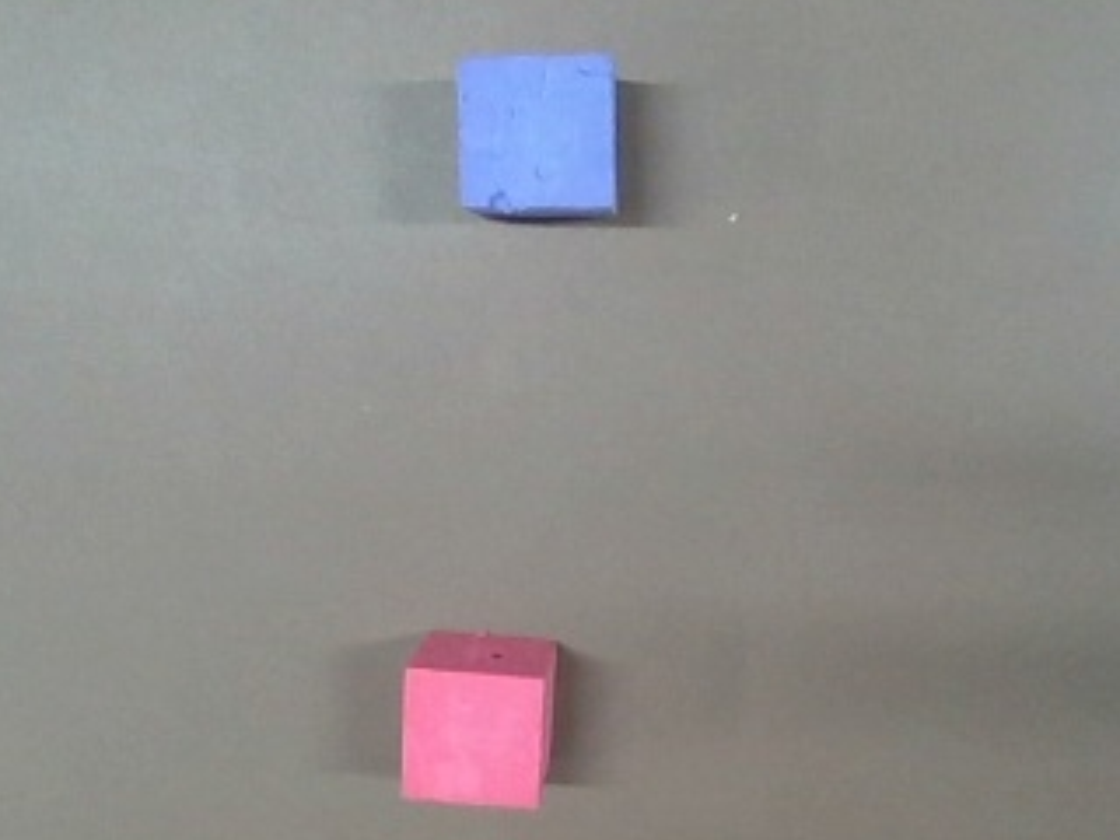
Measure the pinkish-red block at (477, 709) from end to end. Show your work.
Actual span ≈ 7.5 cm
Endpoints: (471, 801), (482, 634)
Span in the image = sqrt((482 - 471)^2 + (801 - 634)^2) = 167 px
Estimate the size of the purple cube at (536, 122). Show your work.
Actual span ≈ 6.2 cm
Endpoints: (535, 59), (539, 220)
Span in the image = sqrt((539 - 535)^2 + (220 - 59)^2) = 161 px
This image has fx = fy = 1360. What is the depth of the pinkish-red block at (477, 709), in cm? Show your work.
Distance = focal length * actual span / span in the image = 1360 * 7.5 / 167 = 61.1 cm
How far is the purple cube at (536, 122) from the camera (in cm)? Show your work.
Distance = focal length * actual span / span in the image = 1360 * 6.2 / 161 = 52.4 cm
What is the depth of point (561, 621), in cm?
62.4
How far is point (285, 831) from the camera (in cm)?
64.8
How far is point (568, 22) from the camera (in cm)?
57.8
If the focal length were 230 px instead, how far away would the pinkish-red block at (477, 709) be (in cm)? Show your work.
Distance = focal length * actual span / span in the image = 230 * 7.5 / 167 = 10.3 cm
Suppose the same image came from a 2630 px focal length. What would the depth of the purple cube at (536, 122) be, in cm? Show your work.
Distance = focal length * actual span / span in the image = 2630 * 6.2 / 161 = 101.3 cm
